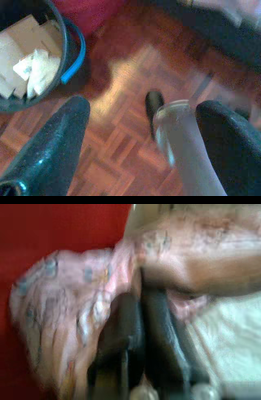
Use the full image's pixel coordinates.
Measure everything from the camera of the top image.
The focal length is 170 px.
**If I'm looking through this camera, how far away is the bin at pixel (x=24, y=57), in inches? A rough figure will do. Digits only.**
17

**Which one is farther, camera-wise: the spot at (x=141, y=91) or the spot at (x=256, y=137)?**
spot at (x=141, y=91)

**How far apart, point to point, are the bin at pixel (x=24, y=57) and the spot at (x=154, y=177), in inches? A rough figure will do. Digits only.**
24

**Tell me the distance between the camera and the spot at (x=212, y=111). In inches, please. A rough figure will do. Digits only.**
3

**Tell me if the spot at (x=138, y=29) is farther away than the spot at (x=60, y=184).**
Yes

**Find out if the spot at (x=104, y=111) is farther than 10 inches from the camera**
Yes

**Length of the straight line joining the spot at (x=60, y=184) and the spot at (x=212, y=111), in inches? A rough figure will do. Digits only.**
3

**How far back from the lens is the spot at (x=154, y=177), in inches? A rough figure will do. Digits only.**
25

